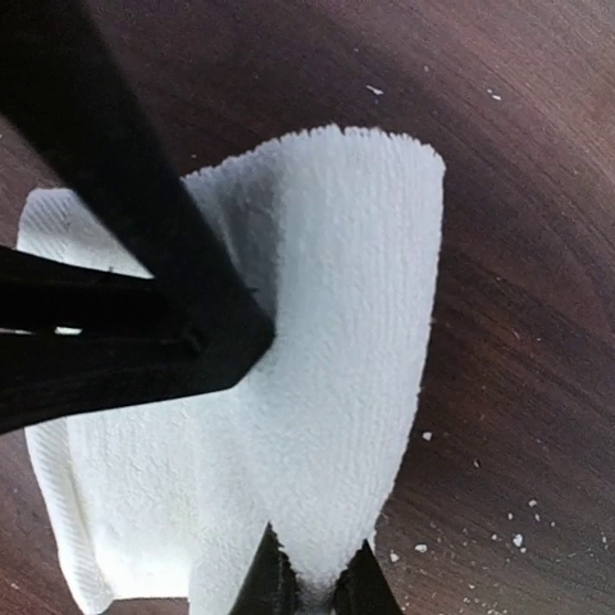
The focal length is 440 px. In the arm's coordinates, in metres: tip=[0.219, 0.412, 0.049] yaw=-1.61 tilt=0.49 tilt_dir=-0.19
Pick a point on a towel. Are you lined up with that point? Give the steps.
Towel: at (164, 492)
Spot straight below the gripper: (315, 537)
Error right in the picture: about -0.042 m
Error up in the picture: about 0.002 m
Picture right, in the arm's axes = (cos(yaw), sin(yaw)) = (cos(-1.61), sin(-1.61)) = (-0.039, -0.999)
Picture up, in the arm's axes = (-sin(yaw), cos(yaw)) = (0.999, -0.039)
Move = error right * picture right + error up * picture up = -0.042 * (-0.039, -0.999) + 0.002 * (0.999, -0.039) = (0.004, 0.042) m
New position = tip + move = (0.219, 0.412) + (0.004, 0.042) = (0.223, 0.454) m
Length of the move = sqrt(0.004^2 + 0.042^2) = 0.042 m
Lined up (within 0.02 m)? 0.042 >= 0.02, so no
